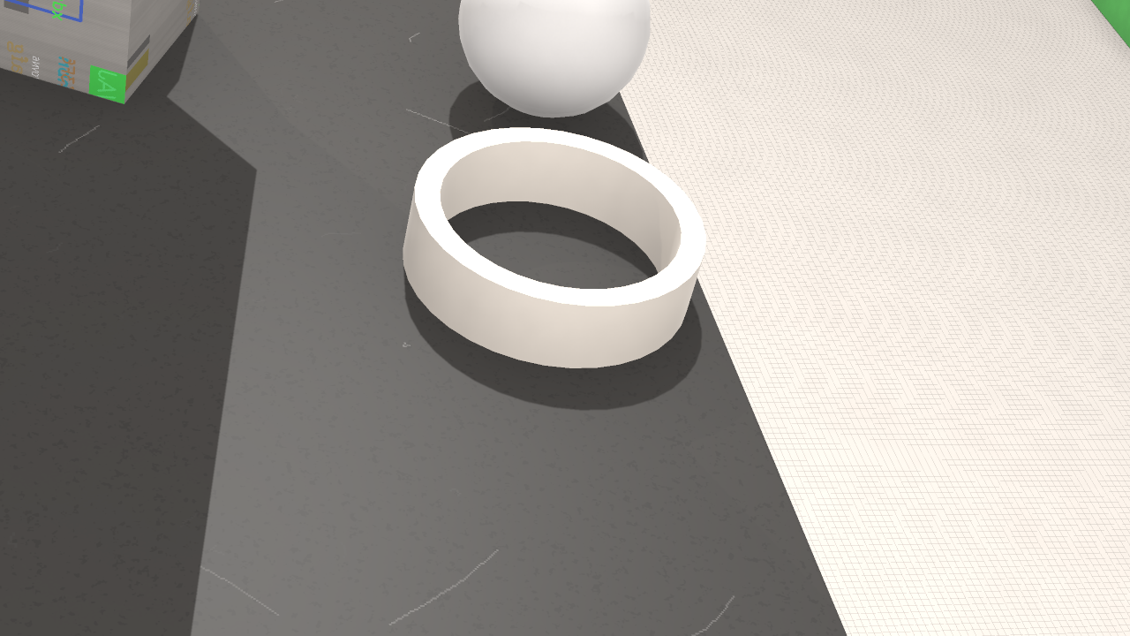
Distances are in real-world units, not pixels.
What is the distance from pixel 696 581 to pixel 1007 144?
2.168m

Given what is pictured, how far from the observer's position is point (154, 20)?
627 mm

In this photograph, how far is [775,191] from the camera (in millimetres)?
2362

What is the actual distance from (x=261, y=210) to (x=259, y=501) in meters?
0.129

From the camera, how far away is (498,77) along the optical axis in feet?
2.092

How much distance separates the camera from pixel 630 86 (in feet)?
8.168

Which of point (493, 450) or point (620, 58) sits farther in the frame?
point (620, 58)

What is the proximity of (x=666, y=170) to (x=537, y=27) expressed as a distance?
173.4cm

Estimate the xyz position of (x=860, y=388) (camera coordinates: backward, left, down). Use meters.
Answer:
(-2.084, -0.326, 0.078)

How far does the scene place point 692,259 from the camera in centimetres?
57.7

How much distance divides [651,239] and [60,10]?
20.3cm

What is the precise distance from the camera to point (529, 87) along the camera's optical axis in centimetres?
63.5

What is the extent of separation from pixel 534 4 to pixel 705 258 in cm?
160.6

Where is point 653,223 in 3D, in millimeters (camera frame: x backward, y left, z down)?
(-608, -29, -31)

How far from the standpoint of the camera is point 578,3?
2.042ft

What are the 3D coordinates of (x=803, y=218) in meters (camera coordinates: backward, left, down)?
(-2.326, -0.295, -0.123)

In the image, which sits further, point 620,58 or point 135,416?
point 620,58

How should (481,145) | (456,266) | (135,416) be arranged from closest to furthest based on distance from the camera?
1. (135,416)
2. (456,266)
3. (481,145)

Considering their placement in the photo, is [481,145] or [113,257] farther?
[481,145]

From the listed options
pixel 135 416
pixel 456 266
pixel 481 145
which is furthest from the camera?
pixel 481 145

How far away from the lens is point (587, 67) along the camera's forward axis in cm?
63.0

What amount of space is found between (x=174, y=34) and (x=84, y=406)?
0.190 metres

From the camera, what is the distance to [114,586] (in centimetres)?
46.1
